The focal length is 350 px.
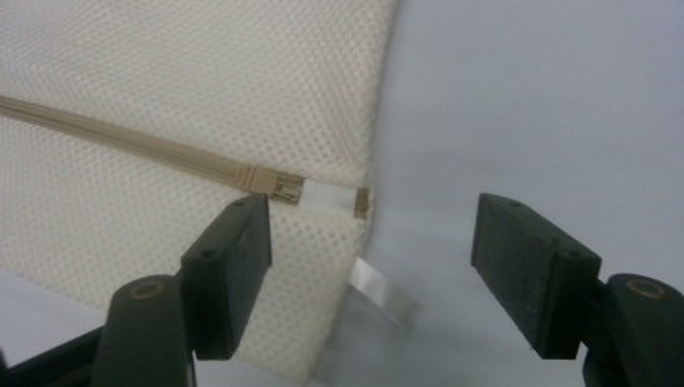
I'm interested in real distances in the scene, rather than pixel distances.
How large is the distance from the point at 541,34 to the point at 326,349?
6.69 inches

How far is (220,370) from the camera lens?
0.158 meters

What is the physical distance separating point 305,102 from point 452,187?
7.5 cm

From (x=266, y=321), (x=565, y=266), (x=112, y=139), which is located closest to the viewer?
(x=565, y=266)

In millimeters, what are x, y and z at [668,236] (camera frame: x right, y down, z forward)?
(129, 17, 138)

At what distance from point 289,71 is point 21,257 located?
0.514ft

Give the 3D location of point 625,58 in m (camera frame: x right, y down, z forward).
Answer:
(0.124, -0.059, 0.152)

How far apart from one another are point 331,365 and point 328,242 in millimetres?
56

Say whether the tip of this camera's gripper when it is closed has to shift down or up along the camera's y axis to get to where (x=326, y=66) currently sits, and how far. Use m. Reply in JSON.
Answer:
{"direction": "up", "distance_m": 0.064}

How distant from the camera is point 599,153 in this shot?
0.147 m

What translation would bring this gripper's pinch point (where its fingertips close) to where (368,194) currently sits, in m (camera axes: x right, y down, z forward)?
(0.003, -0.006, 0.042)

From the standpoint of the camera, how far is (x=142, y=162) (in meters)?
0.164

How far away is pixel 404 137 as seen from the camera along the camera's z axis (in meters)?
0.158

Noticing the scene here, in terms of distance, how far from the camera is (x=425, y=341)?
148mm

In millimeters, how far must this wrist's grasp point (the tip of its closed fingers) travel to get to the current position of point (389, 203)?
45

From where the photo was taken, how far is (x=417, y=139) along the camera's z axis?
15.7cm

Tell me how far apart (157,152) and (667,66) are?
0.749 ft

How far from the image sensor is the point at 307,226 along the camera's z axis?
0.457ft

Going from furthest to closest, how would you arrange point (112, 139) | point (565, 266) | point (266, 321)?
point (112, 139) → point (266, 321) → point (565, 266)

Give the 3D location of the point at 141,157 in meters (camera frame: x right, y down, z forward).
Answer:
(-0.094, -0.017, 0.164)

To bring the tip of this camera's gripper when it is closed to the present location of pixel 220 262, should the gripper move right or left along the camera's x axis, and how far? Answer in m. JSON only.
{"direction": "left", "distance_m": 0.033}

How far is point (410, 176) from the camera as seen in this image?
156 mm

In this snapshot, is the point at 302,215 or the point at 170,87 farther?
the point at 170,87

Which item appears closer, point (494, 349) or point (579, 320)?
point (579, 320)

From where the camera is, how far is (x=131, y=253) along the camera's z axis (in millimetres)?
156

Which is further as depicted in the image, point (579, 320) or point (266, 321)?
point (266, 321)

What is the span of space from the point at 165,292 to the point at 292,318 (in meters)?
0.077
